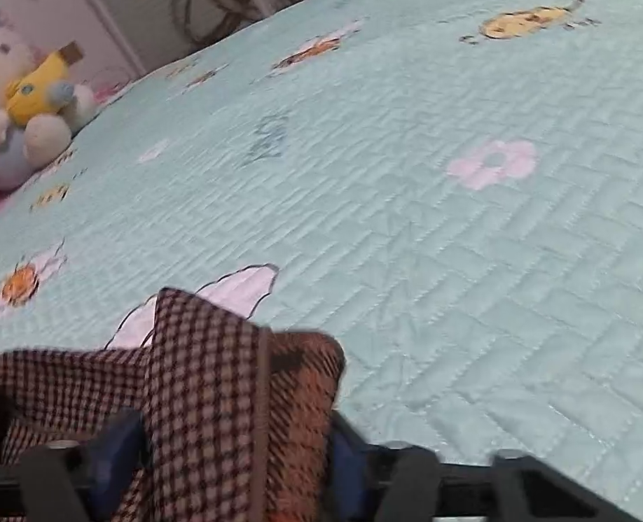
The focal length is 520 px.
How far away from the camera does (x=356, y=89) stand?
0.474m

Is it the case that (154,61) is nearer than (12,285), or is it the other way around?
(12,285)

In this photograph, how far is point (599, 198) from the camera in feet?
0.712

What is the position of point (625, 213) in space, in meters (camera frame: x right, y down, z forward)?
(0.134, -0.023, 0.203)

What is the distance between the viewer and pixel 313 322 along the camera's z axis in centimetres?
24.1

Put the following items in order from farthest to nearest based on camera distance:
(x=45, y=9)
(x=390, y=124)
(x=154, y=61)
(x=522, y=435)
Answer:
(x=154, y=61)
(x=45, y=9)
(x=390, y=124)
(x=522, y=435)

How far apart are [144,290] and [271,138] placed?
0.650ft

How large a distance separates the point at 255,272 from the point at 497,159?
0.500 feet

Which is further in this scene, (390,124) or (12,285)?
(12,285)

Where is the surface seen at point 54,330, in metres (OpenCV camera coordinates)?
(-0.204, 0.052, 0.365)

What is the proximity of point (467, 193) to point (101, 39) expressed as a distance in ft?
7.924

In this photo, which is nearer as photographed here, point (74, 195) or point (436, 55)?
point (436, 55)

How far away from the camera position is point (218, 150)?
520mm

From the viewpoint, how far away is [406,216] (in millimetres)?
275

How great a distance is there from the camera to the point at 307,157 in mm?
397

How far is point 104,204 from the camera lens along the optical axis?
578 millimetres

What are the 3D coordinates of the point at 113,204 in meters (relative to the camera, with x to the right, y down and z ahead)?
(-0.228, -0.065, 0.550)

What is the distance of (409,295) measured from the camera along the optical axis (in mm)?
227

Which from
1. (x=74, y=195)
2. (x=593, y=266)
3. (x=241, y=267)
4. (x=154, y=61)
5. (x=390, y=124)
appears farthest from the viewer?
(x=154, y=61)

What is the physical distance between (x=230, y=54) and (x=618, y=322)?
998 mm

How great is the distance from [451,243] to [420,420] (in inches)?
3.77

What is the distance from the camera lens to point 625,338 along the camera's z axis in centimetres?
15.9

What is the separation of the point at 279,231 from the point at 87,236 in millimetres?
284
